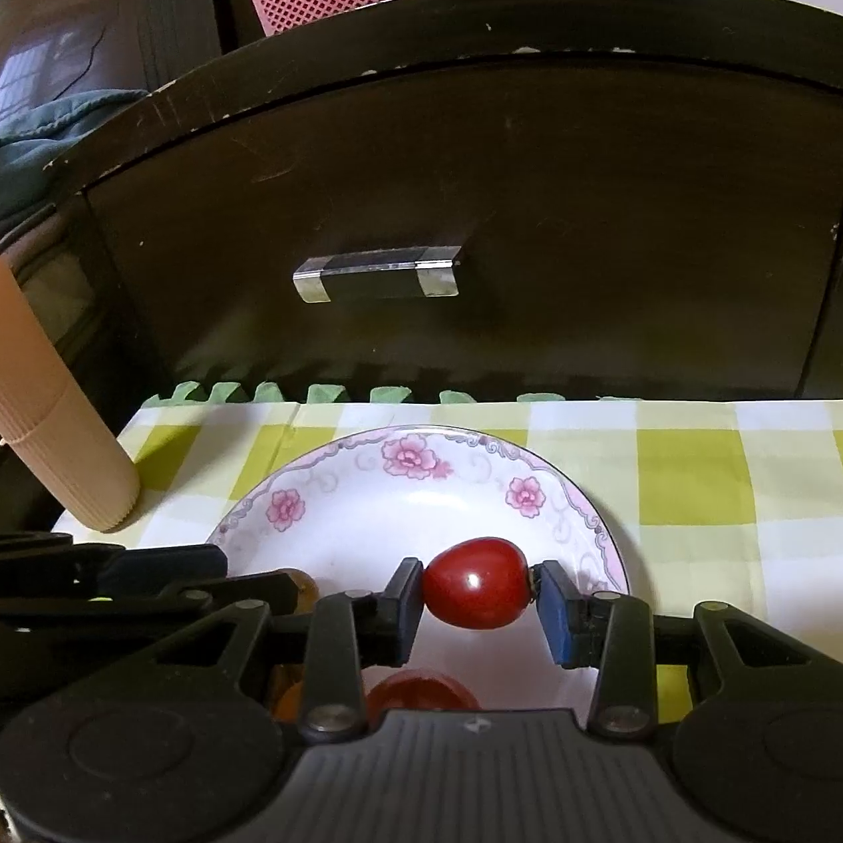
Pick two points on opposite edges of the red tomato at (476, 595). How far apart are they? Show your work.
Real size ≈ 2.5 cm
Opposite edges: (470, 540), (481, 629)
Apparent size = sqrt((481 - 470)^2 + (629 - 540)^2) = 90 px
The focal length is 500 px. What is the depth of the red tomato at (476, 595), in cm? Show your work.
Depth = focal length * real size / apparent size = 500 * 2.5 / 90 = 13.9 cm
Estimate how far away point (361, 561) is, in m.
0.21
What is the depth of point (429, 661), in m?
0.18
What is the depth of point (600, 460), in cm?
23.7
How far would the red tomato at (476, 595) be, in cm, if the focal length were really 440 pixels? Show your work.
Depth = focal length * real size / apparent size = 440 * 2.5 / 90 = 12.2 cm
